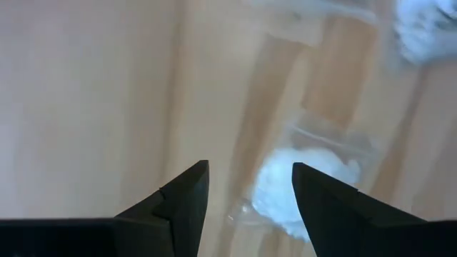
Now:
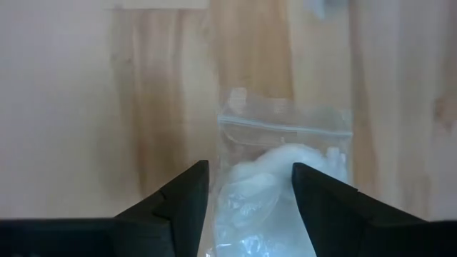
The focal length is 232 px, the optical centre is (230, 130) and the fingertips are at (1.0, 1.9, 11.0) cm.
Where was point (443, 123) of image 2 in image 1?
out of view
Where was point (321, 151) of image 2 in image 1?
[342, 160]
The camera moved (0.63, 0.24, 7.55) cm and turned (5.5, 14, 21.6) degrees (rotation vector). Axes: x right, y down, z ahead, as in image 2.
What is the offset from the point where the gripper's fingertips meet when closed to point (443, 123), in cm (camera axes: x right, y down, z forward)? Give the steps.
Same point in image 1: out of view, so can't triangulate
Depth ≈ 19.0 cm
Right of the camera ≈ 17.7 cm
Down from the camera ≈ -0.6 cm
From the fingertips = (right, down, depth) - fingertips = (17.7, -0.6, 19.0) - (1.0, 1.9, 11.0) = (16.7, -2.5, 8.0) cm
Between the fingers? no
